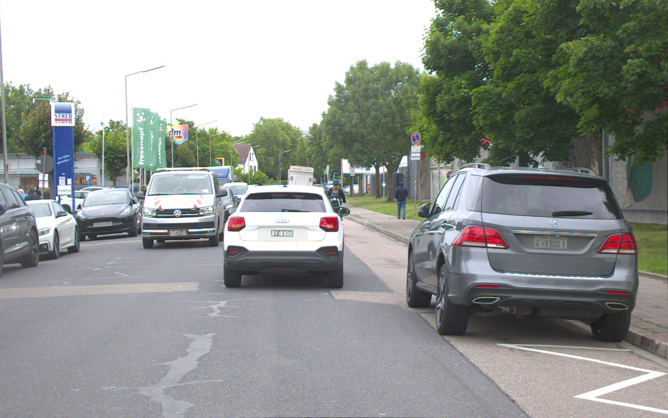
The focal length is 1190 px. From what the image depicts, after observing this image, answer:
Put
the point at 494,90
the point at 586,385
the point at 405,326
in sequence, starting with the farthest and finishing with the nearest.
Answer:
the point at 494,90 > the point at 405,326 > the point at 586,385

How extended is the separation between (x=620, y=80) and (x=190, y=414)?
57.2 feet

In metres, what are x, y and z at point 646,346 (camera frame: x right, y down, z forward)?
(3.17, 1.42, 12.03)

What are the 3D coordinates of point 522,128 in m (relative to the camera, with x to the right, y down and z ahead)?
(5.51, -2.18, 34.46)

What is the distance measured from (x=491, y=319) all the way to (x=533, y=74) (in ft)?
73.9

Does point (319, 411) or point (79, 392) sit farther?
point (79, 392)

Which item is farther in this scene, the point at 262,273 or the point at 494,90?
the point at 494,90

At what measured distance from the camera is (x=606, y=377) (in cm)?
1004

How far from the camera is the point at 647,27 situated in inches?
896

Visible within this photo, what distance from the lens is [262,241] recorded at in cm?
1672

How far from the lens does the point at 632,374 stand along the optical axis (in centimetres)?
1026

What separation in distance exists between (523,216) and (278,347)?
267cm

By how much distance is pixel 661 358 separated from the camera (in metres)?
11.5

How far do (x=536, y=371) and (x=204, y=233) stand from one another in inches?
771

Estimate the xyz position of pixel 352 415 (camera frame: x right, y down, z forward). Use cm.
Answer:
(13, 138, 790)

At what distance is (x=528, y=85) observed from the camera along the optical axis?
33.5m

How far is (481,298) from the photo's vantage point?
11563mm

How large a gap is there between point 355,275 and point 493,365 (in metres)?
9.84

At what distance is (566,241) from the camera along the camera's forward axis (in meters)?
11.4

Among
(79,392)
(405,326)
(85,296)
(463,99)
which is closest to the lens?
(79,392)

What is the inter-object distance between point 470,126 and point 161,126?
133 ft

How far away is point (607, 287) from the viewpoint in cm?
1136

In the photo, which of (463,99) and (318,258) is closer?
(318,258)
